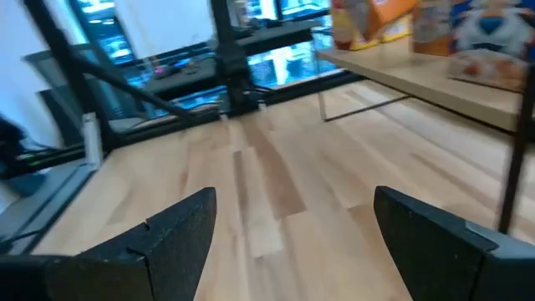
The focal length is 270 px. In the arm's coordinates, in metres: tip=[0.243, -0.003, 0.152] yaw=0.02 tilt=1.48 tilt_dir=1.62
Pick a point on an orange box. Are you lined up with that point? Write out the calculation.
Orange box: pixel (372, 12)
Where the gripper would land, going straight down: below the picture
Offset right in the picture: about 0.103 m
Offset up in the picture: about 0.221 m
Picture right, in the arm's axes = (cos(yaw), sin(yaw)) = (cos(0.02), sin(0.02)) = (1.000, 0.020)
Picture up, in the arm's axes = (-sin(yaw), cos(yaw)) = (-0.020, 1.000)
Move = offset right * picture right + offset up * picture up = 0.103 * (1.000, 0.020) + 0.221 * (-0.020, 1.000) = (0.099, 0.223) m
Goal = tip + move = (0.243, -0.003) + (0.099, 0.223) = (0.342, 0.220) m
Length of the move = sqrt(0.099^2 + 0.223^2) = 0.244 m
Lined up (within 0.02 m)? 0.244 >= 0.02, so no
